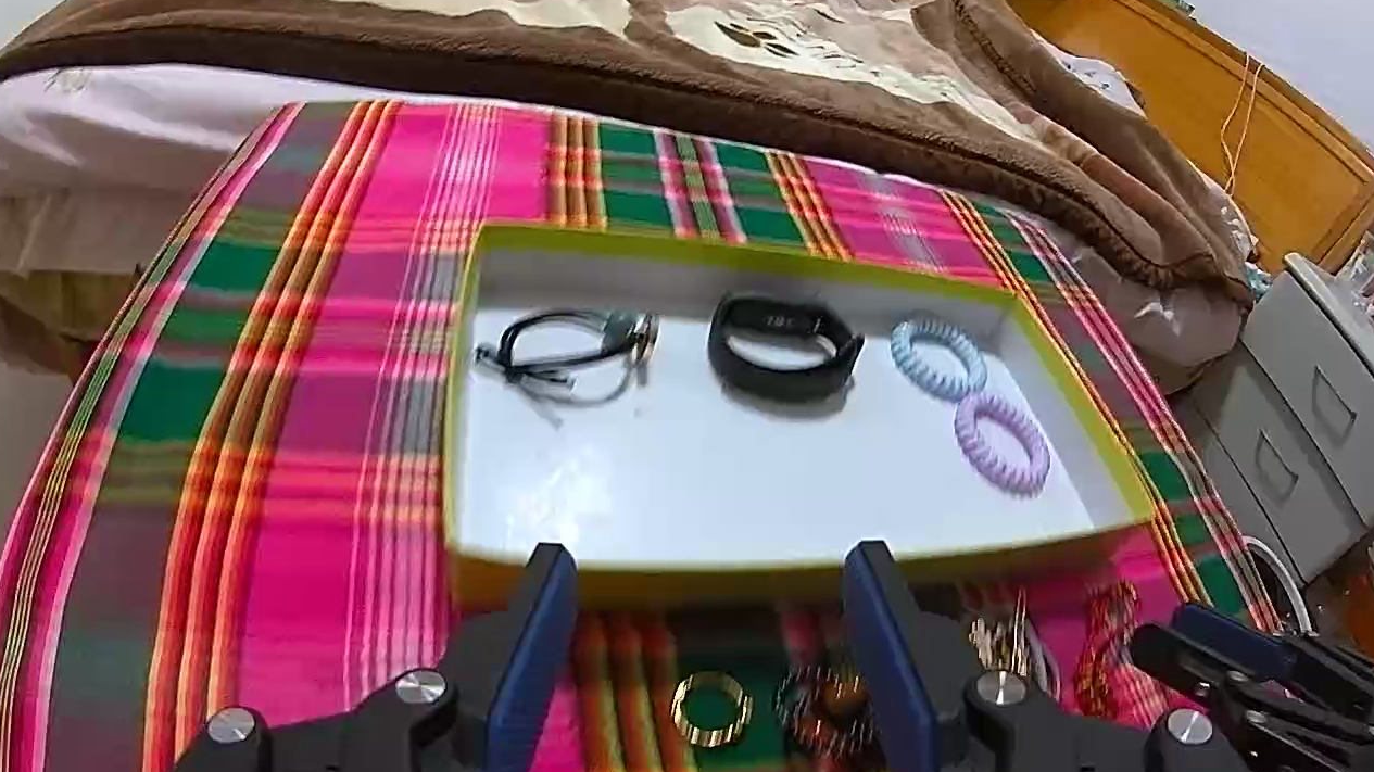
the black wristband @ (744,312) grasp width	6.1cm
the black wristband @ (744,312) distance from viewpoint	28.8cm
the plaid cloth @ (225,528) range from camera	16.4cm
